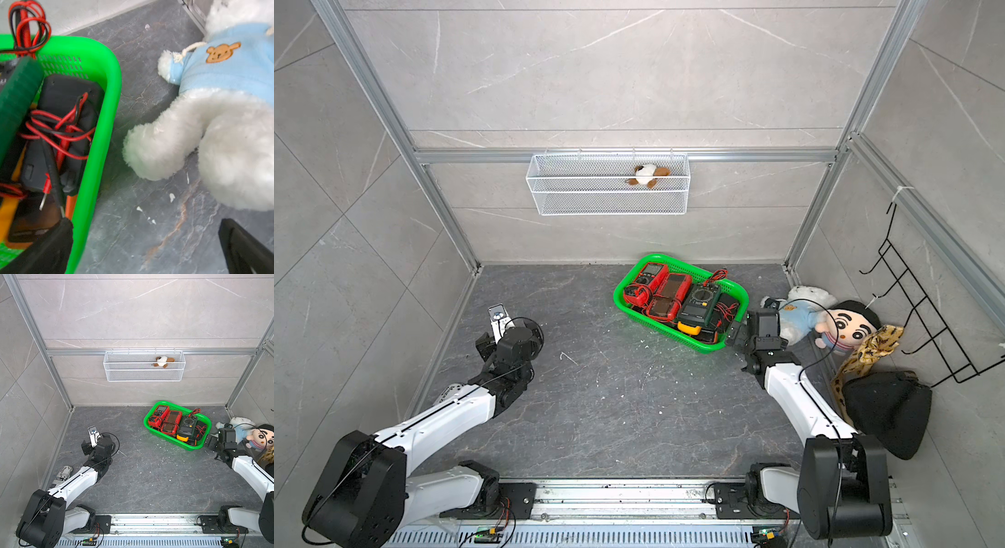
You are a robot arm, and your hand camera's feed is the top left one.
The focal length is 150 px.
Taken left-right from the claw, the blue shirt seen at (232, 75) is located 91 millimetres to the right.
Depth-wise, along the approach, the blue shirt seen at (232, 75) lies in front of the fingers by 119 millimetres.
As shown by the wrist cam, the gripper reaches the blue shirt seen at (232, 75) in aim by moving up.
